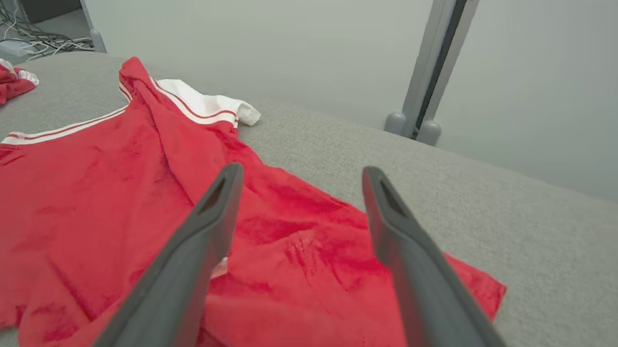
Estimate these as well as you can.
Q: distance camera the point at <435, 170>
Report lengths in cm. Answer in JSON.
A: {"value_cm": 30.8}
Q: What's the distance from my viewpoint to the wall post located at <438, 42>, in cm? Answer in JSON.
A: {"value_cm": 51.6}
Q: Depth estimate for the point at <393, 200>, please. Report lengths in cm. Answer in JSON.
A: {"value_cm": 9.2}
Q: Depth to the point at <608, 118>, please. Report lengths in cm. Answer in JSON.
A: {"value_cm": 46.3}
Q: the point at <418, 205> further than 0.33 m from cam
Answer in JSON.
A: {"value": false}
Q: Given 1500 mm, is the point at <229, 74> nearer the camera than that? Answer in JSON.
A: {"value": true}
